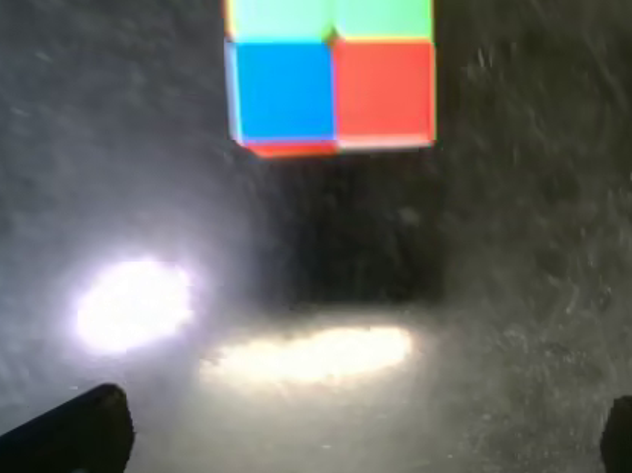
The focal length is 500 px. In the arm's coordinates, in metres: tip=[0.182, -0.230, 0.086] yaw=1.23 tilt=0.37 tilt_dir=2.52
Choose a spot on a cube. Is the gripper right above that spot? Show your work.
Cube: at (323, 60)
Going straight down, the gripper lands at: (346, 298)
Error right in the picture ≈ -0.009 m
Error up in the picture ≈ 0.073 m
Picture right, in the arm's axes = (cos(yaw), sin(yaw)) = (cos(1.23), sin(1.23)) = (0.334, 0.942)
Picture up, in the arm's axes = (-sin(yaw), cos(yaw)) = (-0.942, 0.334)
Move = error right × picture right + error up × picture up = -0.009 × (0.334, 0.942) + 0.073 × (-0.942, 0.334) = (-0.072, 0.016) m
New position = tip + move = (0.182, -0.230) + (-0.072, 0.016) = (0.110, -0.214) m
Length of the move = √((-0.072)² + 0.016²) = 0.074 m
Lined up (within 0.02 m)? 0.074 ≥ 0.02, so no
